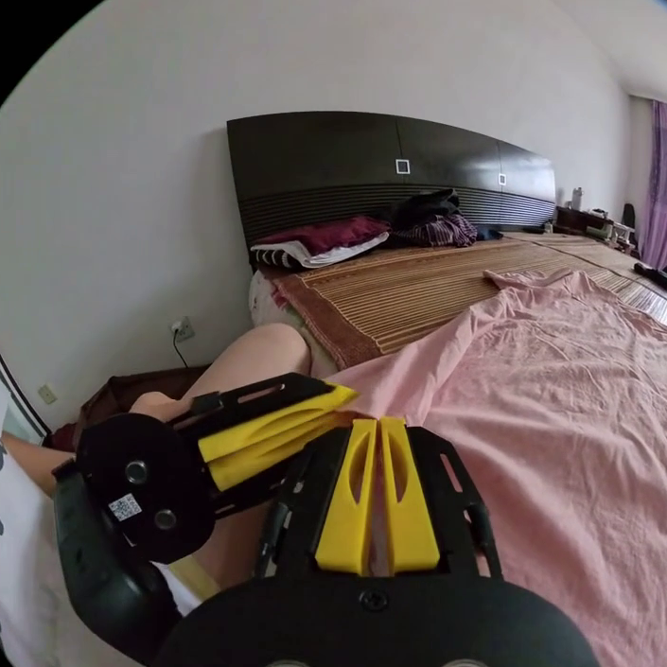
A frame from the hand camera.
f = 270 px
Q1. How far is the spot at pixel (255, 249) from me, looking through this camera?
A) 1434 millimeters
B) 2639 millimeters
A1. A) 1434 millimeters

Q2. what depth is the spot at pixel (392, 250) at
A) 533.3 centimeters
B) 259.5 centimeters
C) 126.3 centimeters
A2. C) 126.3 centimeters

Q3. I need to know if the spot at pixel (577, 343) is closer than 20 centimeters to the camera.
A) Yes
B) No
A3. B) No

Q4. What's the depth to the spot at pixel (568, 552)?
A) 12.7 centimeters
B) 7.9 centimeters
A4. A) 12.7 centimeters

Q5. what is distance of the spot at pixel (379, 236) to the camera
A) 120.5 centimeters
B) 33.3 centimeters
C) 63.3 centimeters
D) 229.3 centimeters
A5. A) 120.5 centimeters

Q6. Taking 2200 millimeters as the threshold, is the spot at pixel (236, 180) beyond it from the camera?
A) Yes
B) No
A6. B) No

